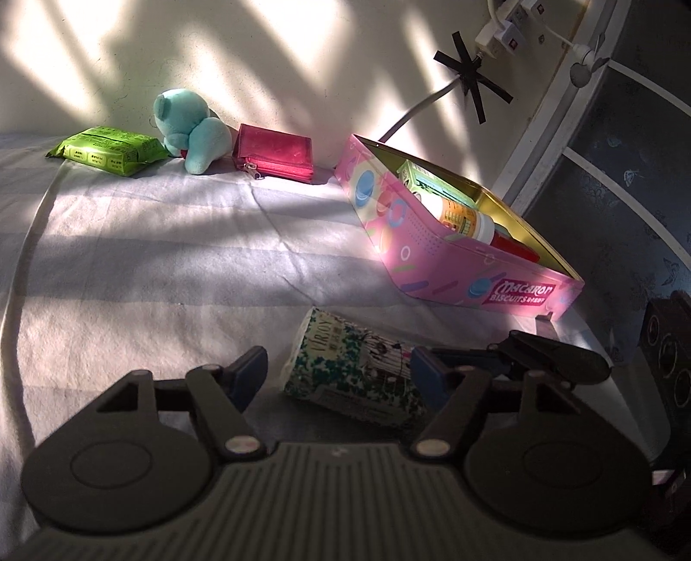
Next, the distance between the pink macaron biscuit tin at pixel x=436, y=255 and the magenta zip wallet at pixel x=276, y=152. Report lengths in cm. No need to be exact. 24 centimeters.
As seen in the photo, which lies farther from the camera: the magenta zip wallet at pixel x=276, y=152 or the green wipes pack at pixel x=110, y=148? The magenta zip wallet.
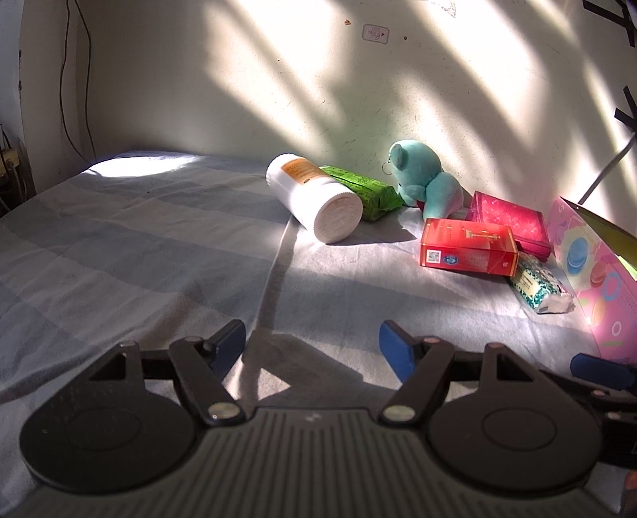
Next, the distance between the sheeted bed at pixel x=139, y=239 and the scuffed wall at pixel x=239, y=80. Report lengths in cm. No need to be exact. 28 centimeters.
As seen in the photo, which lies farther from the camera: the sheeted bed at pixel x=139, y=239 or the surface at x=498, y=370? The sheeted bed at pixel x=139, y=239.
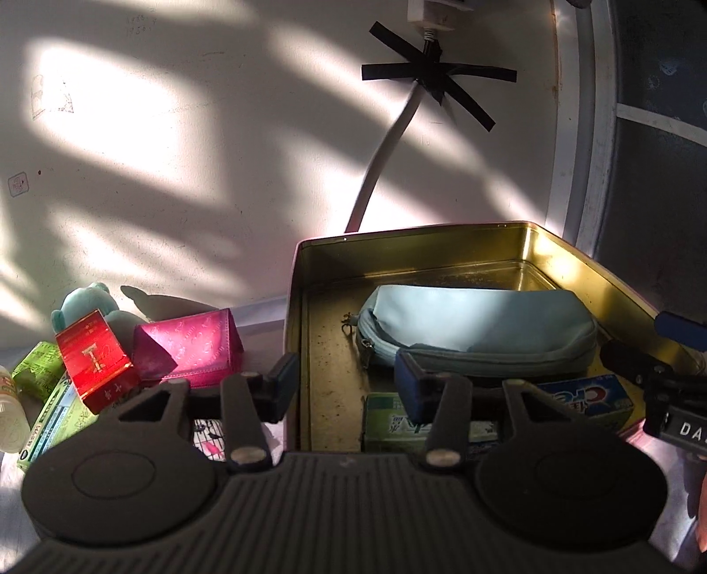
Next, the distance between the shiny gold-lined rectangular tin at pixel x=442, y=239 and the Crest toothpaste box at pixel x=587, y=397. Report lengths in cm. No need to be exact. 25 centimeters.
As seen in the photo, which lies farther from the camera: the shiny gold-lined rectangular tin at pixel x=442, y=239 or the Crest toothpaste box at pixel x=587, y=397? The shiny gold-lined rectangular tin.
